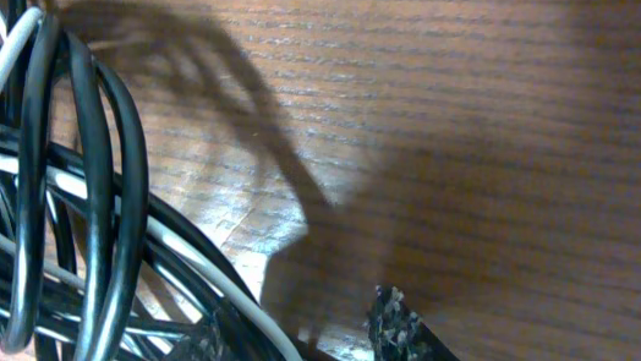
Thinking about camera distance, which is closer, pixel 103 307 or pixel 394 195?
pixel 103 307

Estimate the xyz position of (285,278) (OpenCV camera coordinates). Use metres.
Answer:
(-0.009, 0.025, 0.102)

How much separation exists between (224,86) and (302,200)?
0.118 feet

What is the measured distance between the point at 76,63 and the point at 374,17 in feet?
0.23

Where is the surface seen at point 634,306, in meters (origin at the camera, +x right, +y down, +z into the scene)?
(0.065, 0.026, 0.086)

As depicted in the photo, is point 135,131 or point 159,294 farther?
point 159,294

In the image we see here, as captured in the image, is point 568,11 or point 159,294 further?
point 159,294

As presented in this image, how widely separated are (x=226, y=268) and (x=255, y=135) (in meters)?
0.04

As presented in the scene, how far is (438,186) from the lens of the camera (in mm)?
93

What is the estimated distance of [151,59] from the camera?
10.7 centimetres

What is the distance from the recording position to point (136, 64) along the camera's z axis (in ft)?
0.35

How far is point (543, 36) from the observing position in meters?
0.09

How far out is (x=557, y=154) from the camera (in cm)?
8.7

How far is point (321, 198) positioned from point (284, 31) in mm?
43

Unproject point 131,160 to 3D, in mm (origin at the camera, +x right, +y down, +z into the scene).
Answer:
(-39, -4, 79)

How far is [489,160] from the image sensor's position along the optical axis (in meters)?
0.09

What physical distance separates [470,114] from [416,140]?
0.01 metres

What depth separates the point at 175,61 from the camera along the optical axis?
10.5 cm

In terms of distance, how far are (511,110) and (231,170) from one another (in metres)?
0.07

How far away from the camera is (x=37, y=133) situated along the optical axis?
7.7 centimetres

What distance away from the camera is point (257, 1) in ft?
0.33
